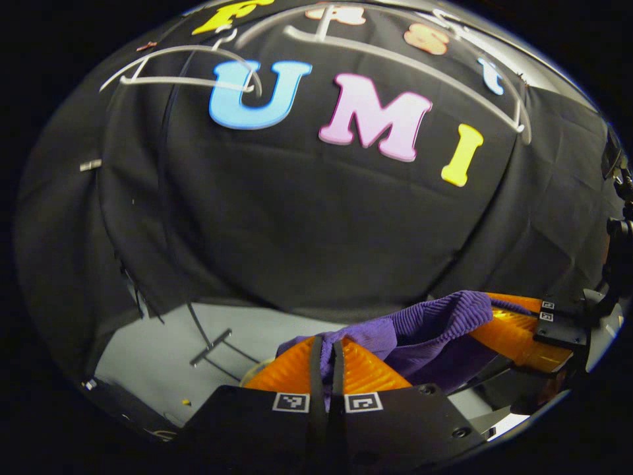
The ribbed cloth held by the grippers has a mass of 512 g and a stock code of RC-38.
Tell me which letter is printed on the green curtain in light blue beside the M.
The curtain is black; the letter is U.
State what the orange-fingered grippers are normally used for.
They are used for grasping and holding objects.
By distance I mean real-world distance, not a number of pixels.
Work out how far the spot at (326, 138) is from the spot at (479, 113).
26.8 in
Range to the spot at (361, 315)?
41.2 in
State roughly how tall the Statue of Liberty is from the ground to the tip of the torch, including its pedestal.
It is about 93 metres tall.
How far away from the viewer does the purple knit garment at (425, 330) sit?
5.9 in
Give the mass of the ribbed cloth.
The ribbed cloth has a mass of 512 g.
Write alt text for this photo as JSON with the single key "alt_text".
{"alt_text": "Fisheye view of orange-fingered grippers holding ribbed fabric in front of a dark curtain with colourful letters"}
